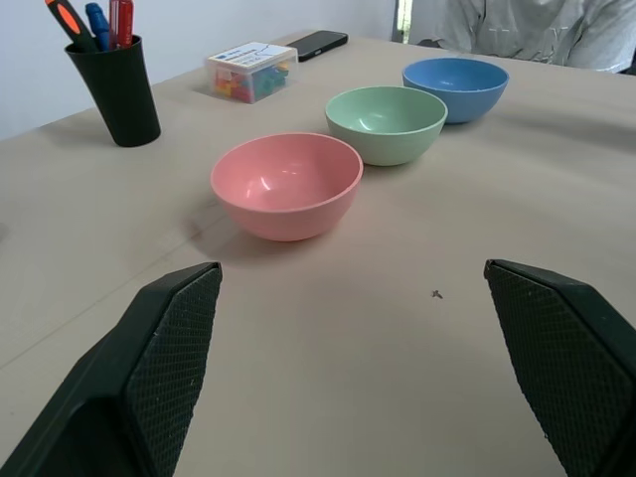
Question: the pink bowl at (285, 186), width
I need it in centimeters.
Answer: 12.3 centimeters

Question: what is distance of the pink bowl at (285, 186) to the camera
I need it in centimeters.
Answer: 40.5 centimeters

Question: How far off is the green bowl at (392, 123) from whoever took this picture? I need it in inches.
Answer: 19.4 inches

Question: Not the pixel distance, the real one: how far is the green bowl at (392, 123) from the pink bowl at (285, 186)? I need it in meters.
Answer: 0.177 meters

